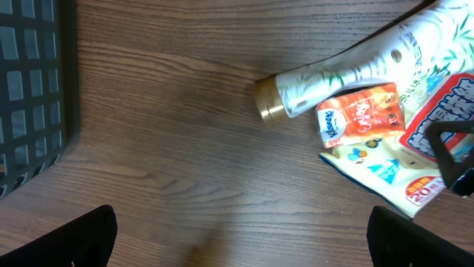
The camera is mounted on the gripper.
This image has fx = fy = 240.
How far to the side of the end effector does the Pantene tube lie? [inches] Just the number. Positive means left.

-6.1

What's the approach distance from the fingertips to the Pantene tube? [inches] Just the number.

5.5

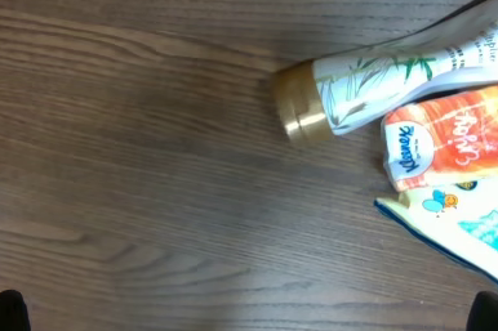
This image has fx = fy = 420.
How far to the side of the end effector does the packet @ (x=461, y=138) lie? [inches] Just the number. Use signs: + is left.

-4.9

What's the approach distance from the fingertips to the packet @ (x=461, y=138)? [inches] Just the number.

5.8

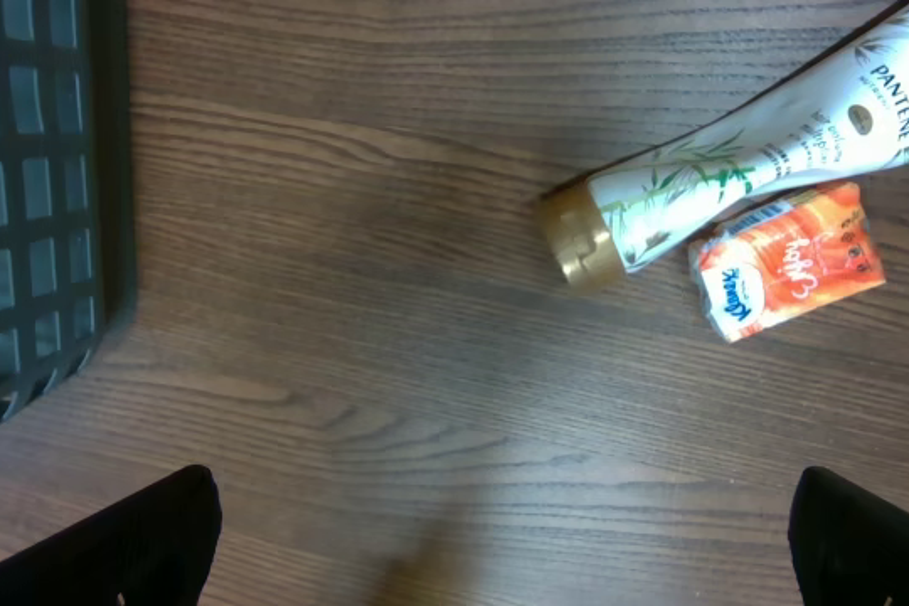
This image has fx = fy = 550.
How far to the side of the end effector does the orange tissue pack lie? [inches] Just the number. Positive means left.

-5.0

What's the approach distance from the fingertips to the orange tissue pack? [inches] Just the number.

5.8

